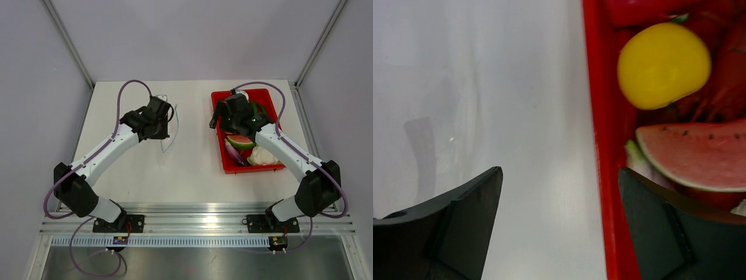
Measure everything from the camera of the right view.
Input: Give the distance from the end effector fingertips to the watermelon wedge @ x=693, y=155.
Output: 14.0 centimetres
